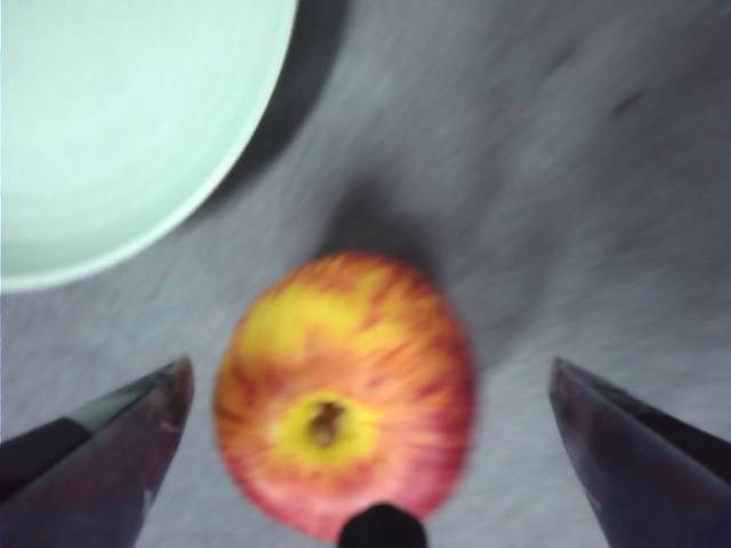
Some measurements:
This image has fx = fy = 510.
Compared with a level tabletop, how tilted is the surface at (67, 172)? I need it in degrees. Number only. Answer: 10
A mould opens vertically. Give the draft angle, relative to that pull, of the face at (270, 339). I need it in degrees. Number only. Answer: 54
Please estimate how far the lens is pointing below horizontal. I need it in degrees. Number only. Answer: 77
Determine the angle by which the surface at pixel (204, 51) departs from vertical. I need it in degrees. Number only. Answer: 71
